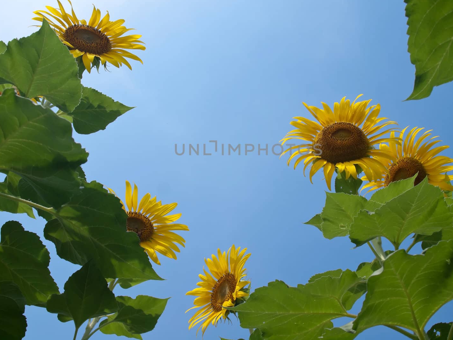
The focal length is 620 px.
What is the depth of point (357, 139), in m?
1.363
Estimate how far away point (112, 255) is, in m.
0.794
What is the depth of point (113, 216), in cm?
79.4
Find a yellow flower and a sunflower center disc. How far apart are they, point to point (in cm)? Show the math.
Yellow flower: pixel (340, 139), depth: about 134.9 cm
Sunflower center disc: pixel (341, 142), depth: about 133.9 cm
Gap in the image plane: about 0.9 cm
Depth gap = 134.9 - 133.9 = 1.0 cm
Straight-line distance = sqrt(gap in the image plane^2 + depth gap^2) = sqrt(0.9^2 + 1.0^2) = 1.3 cm
